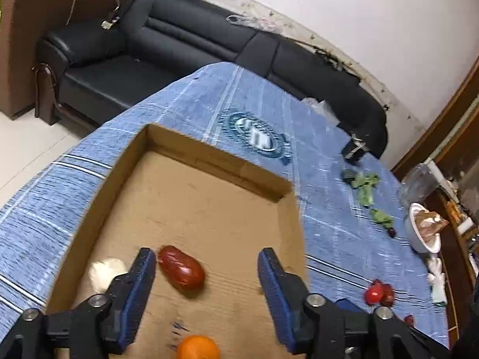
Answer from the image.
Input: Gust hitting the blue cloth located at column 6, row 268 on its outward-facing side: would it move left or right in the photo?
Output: right
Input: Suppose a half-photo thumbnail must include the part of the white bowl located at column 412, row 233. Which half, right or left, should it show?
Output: right
